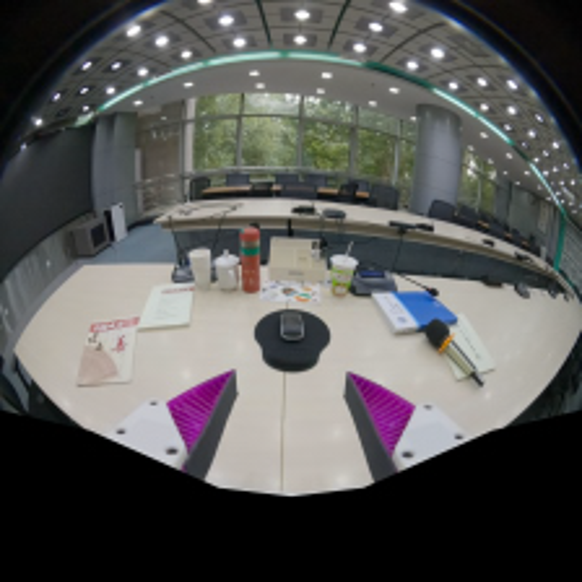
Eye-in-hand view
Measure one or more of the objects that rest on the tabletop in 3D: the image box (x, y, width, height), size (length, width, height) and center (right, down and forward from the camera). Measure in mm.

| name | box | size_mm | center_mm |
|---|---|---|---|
| black mouse pad | [255, 312, 75, 60] | [201, 193, 15] | [3, 129, 604] |

